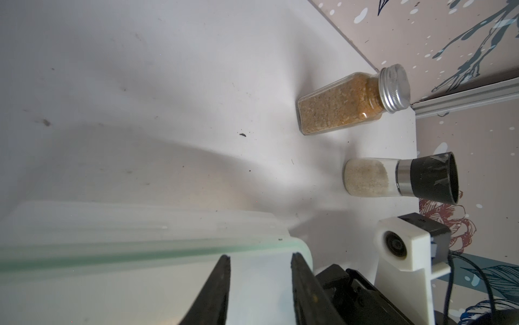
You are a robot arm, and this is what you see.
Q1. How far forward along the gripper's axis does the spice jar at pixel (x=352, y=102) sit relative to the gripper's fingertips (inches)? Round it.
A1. 5in

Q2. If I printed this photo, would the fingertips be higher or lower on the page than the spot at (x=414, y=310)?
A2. Higher

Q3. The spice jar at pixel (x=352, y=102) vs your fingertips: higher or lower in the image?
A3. Higher

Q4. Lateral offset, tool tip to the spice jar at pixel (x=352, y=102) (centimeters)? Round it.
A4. Right by 10cm

